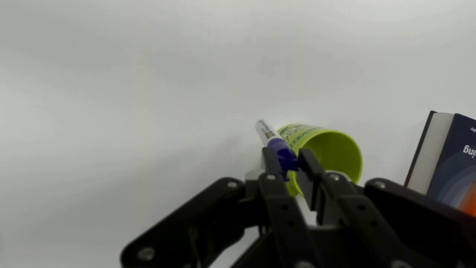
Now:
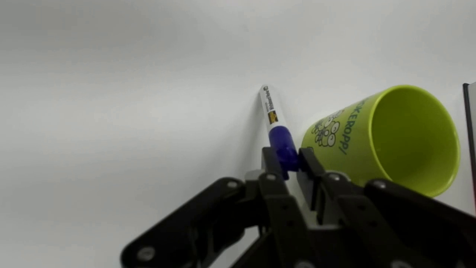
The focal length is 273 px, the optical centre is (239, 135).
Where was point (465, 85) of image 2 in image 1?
[432, 112]
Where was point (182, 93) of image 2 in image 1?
[187, 91]
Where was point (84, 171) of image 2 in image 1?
[116, 136]
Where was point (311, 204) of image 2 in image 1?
on the gripper
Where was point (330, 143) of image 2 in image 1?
hidden
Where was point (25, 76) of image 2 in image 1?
[83, 67]
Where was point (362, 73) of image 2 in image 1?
[336, 91]
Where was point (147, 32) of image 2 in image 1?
[168, 41]
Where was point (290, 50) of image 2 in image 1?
[280, 65]
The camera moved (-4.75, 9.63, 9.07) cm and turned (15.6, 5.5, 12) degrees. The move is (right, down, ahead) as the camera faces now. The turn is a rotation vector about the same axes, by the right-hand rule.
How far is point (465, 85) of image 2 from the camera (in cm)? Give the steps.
Match in image 1: (432, 112)
Lens distortion: small
Corrected for the turn = (432, 112) rotated by (-15.6, -5.5, -12) degrees = (394, 151)
Disparity in x = 394 − 465 = -71 px
Pixels from centre = 394 − 239 = 155 px
Depth = (focal length × move right − pixels from centre × move ahead) ÷ disparity = (273 × (-4.75) − 155 × 9.07) ÷ (-71) = (-1296.75 − 1405.85) ÷ (-71) = -2702.6 ÷ (-71) = 38.1 cm
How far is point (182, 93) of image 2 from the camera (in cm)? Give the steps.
Match in image 1: (187, 91)
Lens distortion: small
Corrected for the turn = (187, 91) rotated by (-15.6, -5.5, -12) degrees = (159, 180)
Disparity in y = 180 − 93 = 87 px
Pixels from centre = 180 − 135 = 45 px
Depth = (focal length × move down − pixels from centre × move ahead) ÷ disparity = (273 × 9.63 − 45 × 9.07) ÷ 87 = (2628.99 − 408.15) ÷ 87 = 2220.84 ÷ 87 = 25.5 cm
